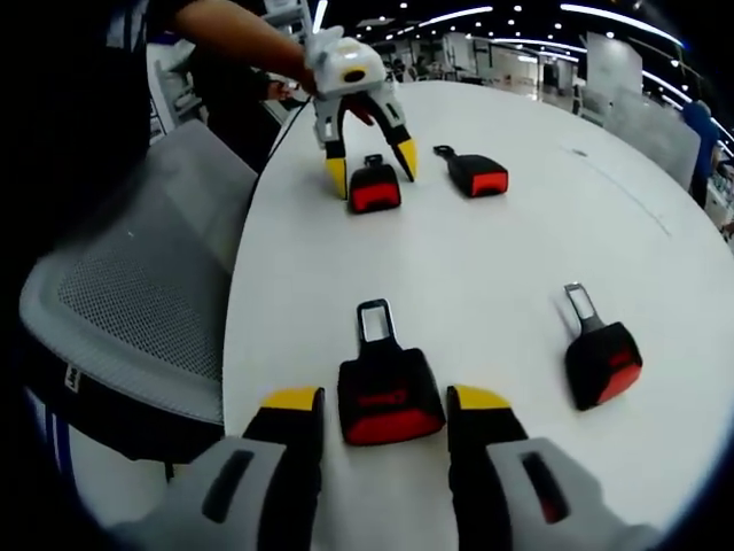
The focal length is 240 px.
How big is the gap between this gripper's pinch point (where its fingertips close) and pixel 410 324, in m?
0.047

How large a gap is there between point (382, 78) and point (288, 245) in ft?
0.682

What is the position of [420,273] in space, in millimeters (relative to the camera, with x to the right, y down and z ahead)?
(33, -6, 177)

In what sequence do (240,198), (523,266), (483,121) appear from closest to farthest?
(523,266)
(240,198)
(483,121)

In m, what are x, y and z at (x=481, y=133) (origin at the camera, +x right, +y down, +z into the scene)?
(0.198, -0.279, 0.364)

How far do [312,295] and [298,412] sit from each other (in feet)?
0.362

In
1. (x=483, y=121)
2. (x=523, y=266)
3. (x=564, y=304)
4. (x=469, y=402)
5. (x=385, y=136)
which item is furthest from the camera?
(x=483, y=121)

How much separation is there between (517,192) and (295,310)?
0.258m

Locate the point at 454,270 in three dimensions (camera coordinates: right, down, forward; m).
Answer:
(0.058, -0.008, 0.173)

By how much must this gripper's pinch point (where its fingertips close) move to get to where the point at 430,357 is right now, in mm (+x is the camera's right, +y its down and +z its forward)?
(28, -17, 10)

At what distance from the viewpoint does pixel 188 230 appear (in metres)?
0.215

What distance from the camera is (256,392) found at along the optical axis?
0.136 meters

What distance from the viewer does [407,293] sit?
6.60 inches

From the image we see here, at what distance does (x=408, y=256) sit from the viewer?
19.0 cm

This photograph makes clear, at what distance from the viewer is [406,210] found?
0.230 meters

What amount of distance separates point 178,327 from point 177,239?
102mm

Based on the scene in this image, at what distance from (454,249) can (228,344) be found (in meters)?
0.198

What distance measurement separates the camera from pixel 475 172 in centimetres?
20.9

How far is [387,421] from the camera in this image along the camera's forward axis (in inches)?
3.79

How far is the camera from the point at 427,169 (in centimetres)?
28.2

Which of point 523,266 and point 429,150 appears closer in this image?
point 523,266

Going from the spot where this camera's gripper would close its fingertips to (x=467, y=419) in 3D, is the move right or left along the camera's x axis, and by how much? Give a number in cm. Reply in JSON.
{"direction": "right", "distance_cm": 2.6}

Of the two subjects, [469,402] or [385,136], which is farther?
[385,136]

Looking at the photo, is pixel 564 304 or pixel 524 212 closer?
pixel 564 304

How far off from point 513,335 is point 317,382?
0.413ft

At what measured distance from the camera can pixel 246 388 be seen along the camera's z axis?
0.453 feet

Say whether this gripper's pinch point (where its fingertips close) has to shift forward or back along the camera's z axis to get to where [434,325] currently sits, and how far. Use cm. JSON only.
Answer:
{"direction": "forward", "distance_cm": 2.3}
